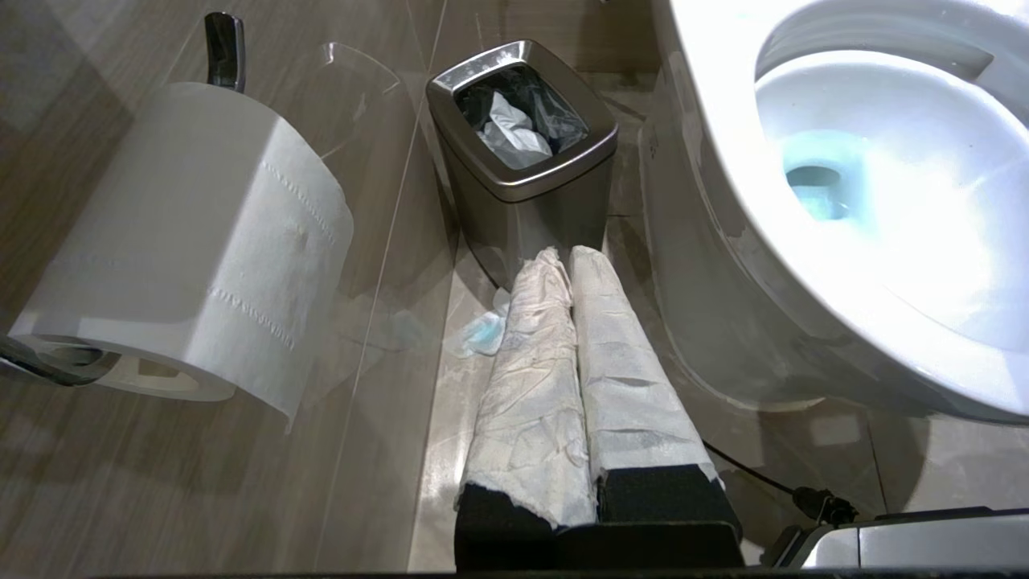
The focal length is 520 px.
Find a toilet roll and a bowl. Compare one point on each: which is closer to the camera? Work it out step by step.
Toilet roll: pixel (202, 233), depth ≈ 17.2 cm
Bowl: pixel (723, 161), depth ≈ 42.2 cm
Comparison: 17.2 < 42.2
Closer to the camera: toilet roll
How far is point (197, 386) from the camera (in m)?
0.189
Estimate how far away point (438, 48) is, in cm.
73.5
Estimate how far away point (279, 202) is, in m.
0.199
